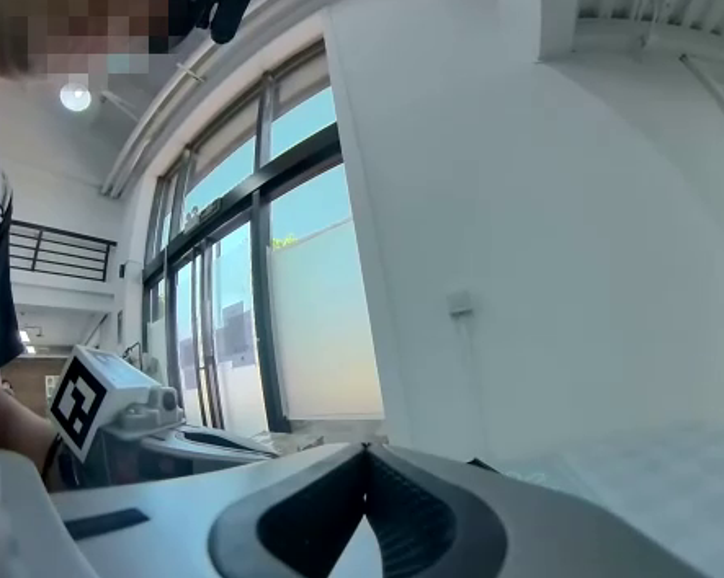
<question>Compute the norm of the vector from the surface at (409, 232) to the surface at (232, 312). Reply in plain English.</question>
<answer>From the surface at (409, 232) to the surface at (232, 312) it is 1.56 metres.</answer>
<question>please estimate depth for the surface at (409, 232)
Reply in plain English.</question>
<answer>Relative to the camera, the surface at (409, 232) sits at a depth of 1.02 metres.</answer>
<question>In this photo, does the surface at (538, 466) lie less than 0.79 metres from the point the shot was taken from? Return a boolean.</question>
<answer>True</answer>
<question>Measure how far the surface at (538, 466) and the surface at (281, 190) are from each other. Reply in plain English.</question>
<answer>The vector from the surface at (538, 466) to the surface at (281, 190) has a length of 2.16 metres.</answer>
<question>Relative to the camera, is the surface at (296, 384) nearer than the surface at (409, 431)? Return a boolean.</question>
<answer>False</answer>
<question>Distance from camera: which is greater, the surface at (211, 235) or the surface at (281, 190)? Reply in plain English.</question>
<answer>Of the surface at (211, 235) and the surface at (281, 190), the camera is farther from the surface at (211, 235).</answer>
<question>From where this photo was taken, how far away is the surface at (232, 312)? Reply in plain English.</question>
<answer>In this image, the depth of the surface at (232, 312) is roughly 1.87 metres.</answer>
